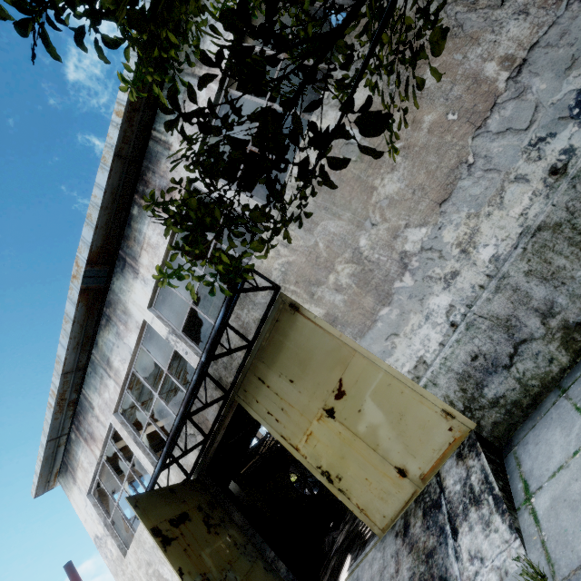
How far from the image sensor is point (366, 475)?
5316 millimetres

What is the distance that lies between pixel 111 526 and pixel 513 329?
13.7 m

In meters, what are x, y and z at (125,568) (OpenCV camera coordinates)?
(-5.47, 9.23, 9.64)

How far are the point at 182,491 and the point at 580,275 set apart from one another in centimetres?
833

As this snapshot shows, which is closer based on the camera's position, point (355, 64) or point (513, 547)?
point (513, 547)

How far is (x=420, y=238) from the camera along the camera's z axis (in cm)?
467

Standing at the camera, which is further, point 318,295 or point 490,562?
point 318,295

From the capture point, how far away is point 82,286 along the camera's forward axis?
8.66 metres

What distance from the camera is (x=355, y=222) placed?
5.18 metres

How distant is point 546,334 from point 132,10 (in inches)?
246

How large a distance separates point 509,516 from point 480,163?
4.40 m

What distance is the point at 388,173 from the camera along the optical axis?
4.85m

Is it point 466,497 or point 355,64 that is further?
point 355,64

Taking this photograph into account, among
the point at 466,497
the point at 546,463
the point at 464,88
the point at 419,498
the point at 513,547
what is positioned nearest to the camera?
the point at 513,547

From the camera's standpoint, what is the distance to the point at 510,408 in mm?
4211

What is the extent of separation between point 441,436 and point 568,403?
1783 mm

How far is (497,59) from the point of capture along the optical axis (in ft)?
13.3

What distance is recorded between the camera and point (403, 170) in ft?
15.5

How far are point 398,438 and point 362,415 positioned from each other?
2.21ft

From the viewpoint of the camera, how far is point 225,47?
3186 millimetres

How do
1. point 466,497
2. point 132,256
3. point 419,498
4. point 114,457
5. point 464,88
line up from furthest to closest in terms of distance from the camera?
point 114,457 → point 132,256 → point 419,498 → point 464,88 → point 466,497

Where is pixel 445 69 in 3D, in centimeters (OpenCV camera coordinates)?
(233, -333, 437)

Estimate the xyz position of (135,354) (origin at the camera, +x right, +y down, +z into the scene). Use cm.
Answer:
(-474, 196, 889)
